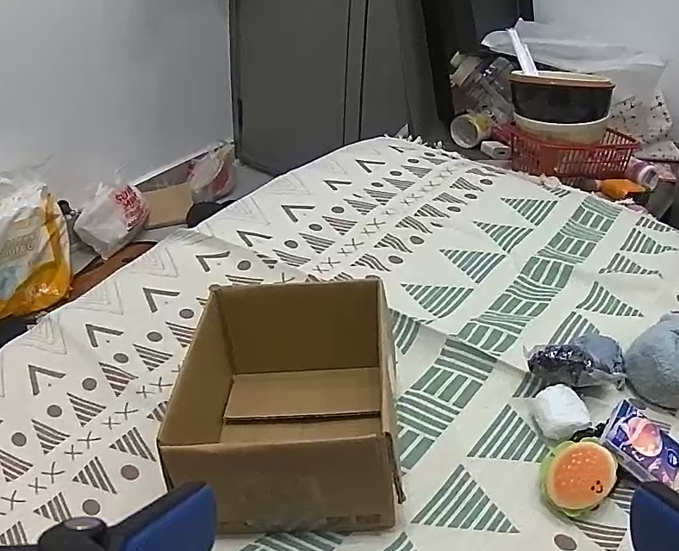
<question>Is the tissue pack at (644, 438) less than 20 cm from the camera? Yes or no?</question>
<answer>No</answer>
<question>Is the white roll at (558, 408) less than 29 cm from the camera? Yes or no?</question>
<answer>No</answer>
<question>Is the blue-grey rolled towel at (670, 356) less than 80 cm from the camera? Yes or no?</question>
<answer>Yes</answer>
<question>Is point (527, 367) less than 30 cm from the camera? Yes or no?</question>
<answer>No</answer>
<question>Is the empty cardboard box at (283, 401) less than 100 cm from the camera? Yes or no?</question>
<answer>Yes</answer>
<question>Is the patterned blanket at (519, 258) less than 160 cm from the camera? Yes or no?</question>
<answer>Yes</answer>
